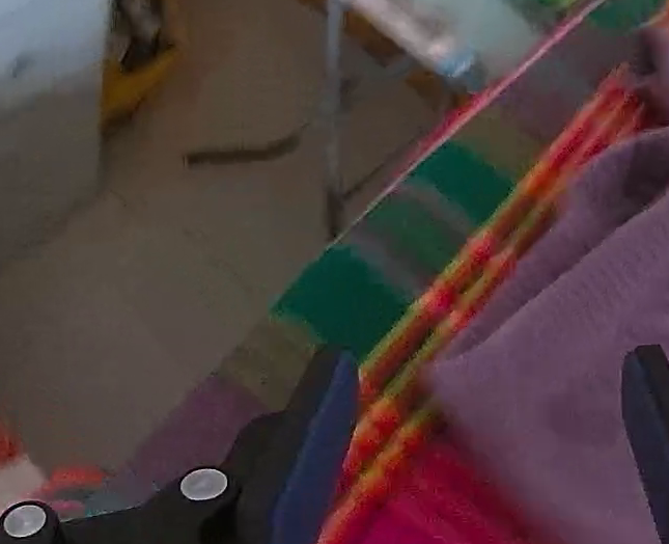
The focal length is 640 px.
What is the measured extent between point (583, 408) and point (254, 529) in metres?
0.141

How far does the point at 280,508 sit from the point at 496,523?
4.49 inches

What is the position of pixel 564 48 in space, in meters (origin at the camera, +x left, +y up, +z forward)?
(-0.122, 0.121, 0.315)

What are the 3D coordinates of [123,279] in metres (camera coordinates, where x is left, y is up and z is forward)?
(0.316, -0.018, 0.923)

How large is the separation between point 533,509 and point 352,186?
37.16 inches

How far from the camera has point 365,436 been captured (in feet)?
0.580

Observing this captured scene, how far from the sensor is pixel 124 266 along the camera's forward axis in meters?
0.933

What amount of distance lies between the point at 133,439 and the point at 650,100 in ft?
2.440

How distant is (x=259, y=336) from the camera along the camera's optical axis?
7.25 inches

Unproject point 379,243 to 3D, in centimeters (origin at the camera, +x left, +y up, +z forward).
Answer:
(-1.5, 0.9, 21.3)

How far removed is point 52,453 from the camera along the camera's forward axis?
30.46 inches

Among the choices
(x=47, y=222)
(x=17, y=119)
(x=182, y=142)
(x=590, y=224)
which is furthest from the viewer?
(x=182, y=142)

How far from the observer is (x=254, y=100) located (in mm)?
1169

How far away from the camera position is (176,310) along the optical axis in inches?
36.36

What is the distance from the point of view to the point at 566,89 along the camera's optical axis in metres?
0.294

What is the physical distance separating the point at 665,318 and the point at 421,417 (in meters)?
0.105

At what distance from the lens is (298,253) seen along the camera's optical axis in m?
1.021

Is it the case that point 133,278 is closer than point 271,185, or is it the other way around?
point 133,278

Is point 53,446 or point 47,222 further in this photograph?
point 47,222

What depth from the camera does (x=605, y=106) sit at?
298 mm

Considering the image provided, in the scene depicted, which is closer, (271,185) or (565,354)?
(565,354)

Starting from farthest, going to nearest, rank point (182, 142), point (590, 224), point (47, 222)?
1. point (182, 142)
2. point (47, 222)
3. point (590, 224)

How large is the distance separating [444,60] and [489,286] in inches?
13.05
